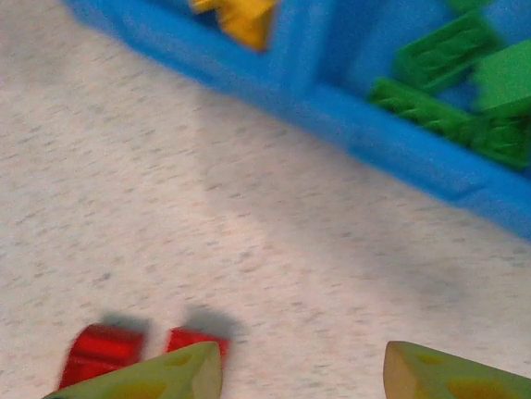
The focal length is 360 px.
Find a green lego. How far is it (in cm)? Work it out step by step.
Position in the image: (435, 62)
Opposite edges: (434, 31), (461, 81)
Span in the image = √((461 - 434)² + (81 - 31)²) = 57 px
Real span ≈ 3.6 cm
Distance from the camera = focal length × real span / span in the image = 360 × 3.6 / 57 = 22.7 cm
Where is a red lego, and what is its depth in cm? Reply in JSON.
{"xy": [104, 349], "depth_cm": 19.1}
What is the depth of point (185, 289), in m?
0.218
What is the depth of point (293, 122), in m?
0.213
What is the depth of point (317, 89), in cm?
18.4
